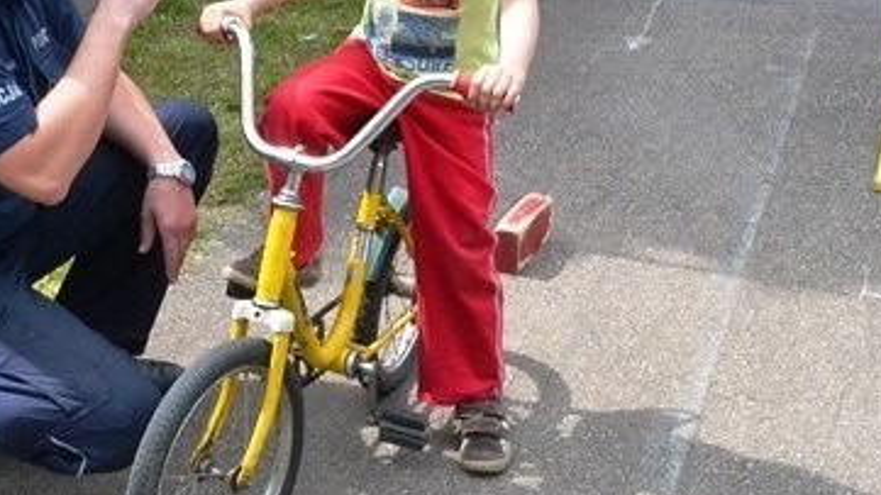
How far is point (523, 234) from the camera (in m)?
4.85
